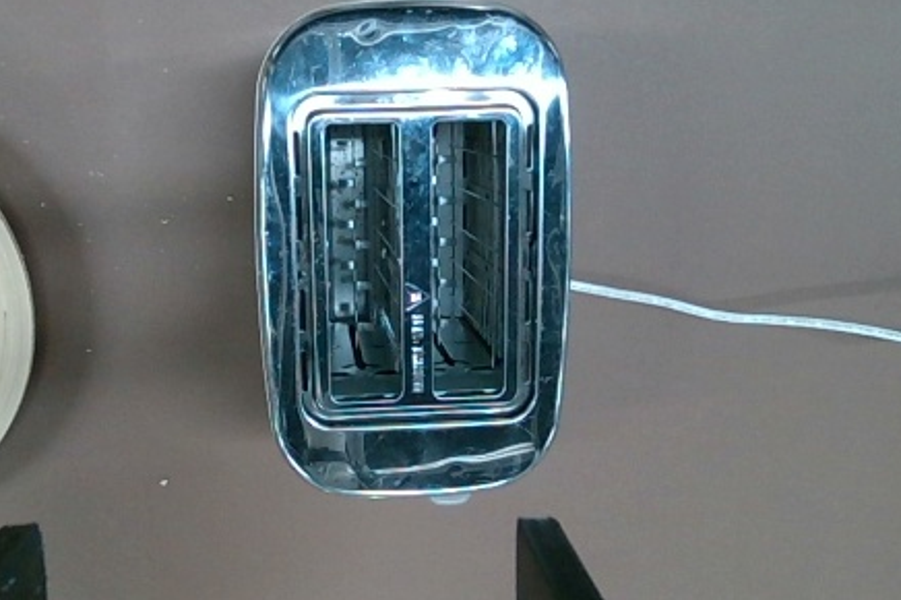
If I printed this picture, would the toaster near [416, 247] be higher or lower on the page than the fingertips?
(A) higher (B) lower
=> (A) higher
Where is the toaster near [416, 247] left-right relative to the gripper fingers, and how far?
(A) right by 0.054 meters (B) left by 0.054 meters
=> (A) right by 0.054 meters
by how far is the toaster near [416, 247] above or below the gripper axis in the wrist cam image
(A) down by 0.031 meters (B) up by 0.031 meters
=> (B) up by 0.031 meters
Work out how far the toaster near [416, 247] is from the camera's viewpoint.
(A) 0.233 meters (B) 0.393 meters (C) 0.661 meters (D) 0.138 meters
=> (B) 0.393 meters
